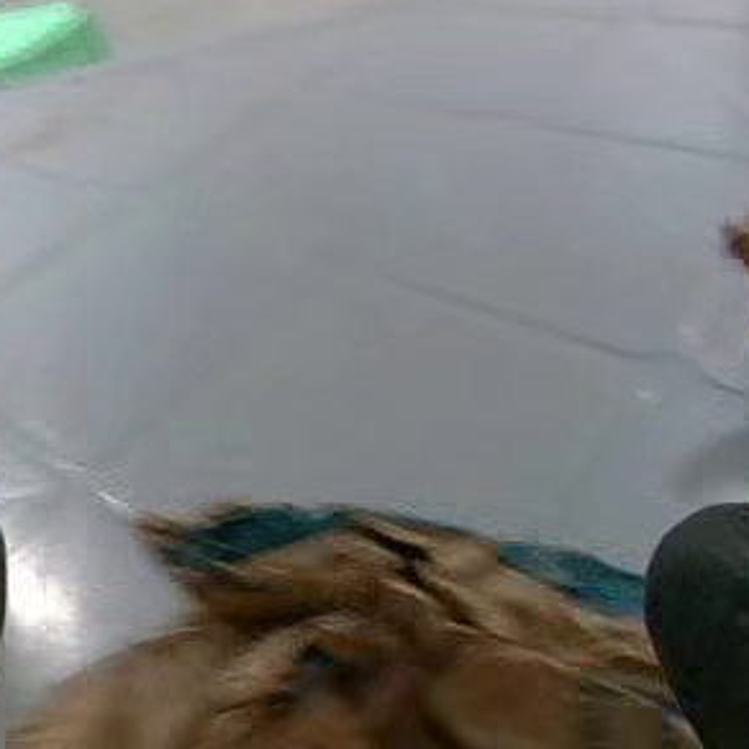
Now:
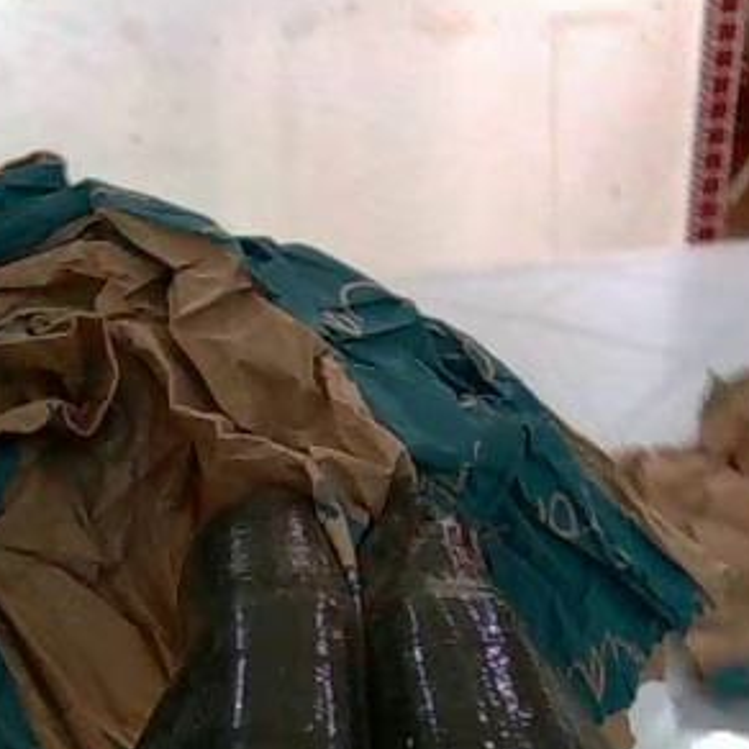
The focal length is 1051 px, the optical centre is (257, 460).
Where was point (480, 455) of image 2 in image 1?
on the gripper
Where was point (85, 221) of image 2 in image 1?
moved
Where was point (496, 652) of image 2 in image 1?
on the gripper
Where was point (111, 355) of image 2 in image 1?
moved
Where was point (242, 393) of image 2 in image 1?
moved
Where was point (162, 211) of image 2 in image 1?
moved
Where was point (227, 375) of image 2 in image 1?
moved
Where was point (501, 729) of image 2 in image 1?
on the gripper
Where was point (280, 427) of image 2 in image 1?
moved
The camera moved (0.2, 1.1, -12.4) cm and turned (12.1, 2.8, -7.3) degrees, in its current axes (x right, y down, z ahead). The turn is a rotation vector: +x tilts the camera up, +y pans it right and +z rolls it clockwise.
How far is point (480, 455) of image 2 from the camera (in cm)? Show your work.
In image 1: it moves with the camera, so can't triangulate
Depth ≈ 11.5 cm
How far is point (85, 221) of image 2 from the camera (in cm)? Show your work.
In image 1: it moved, so can't triangulate
Depth ≈ 13.5 cm
